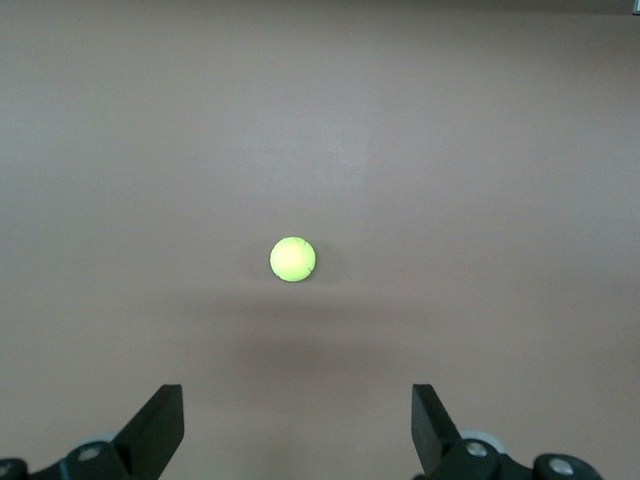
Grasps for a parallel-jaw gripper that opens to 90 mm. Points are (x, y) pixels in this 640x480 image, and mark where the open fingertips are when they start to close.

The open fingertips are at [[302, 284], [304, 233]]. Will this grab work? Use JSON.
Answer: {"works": true}

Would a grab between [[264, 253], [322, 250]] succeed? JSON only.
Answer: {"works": true}

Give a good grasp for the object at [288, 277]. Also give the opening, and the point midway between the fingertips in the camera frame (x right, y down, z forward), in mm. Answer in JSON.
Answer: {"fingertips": [[268, 244], [317, 272]], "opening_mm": 85, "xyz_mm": [-45, 21, 586]}

